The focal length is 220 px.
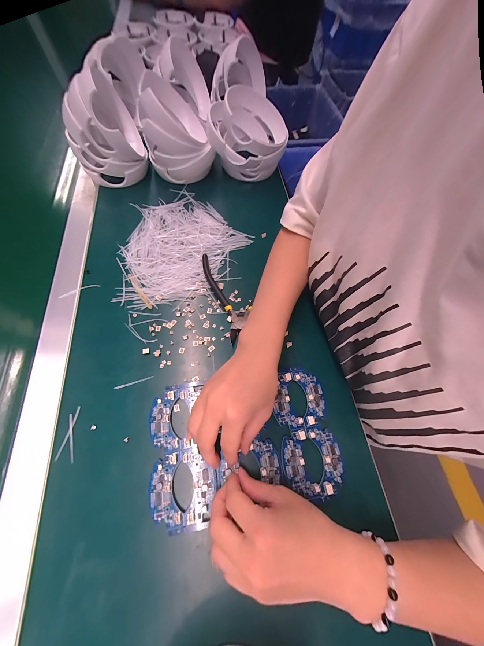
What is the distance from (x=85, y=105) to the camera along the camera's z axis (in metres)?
0.324

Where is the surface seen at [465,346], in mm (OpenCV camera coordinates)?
(136, 14, 137)

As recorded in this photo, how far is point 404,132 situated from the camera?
0.155 meters

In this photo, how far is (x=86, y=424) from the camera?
0.826 ft

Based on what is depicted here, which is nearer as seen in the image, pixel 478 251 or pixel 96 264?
pixel 478 251

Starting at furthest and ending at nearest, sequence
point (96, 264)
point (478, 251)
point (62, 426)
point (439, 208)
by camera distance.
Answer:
1. point (96, 264)
2. point (62, 426)
3. point (439, 208)
4. point (478, 251)

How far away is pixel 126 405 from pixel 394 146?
34.6 centimetres

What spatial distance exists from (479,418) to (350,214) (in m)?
0.177

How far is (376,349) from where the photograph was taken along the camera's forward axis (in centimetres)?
19.5

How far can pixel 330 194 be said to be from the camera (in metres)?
0.205

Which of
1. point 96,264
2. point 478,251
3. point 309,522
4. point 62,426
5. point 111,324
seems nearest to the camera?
point 478,251

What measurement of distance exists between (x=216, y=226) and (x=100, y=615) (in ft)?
1.537

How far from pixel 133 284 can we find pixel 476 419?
14.85 inches

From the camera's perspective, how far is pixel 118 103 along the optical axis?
0.376m

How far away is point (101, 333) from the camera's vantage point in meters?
0.297

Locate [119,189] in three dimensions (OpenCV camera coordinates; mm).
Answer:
(-231, -252, 424)

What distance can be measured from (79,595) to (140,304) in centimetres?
29.3

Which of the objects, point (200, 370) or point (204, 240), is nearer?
point (200, 370)

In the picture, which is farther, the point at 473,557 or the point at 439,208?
the point at 473,557

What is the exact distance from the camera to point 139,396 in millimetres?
267

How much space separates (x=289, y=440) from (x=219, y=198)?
423 mm

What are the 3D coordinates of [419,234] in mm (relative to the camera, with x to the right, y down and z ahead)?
(125, -63, 158)

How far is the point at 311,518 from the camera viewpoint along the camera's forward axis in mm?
180
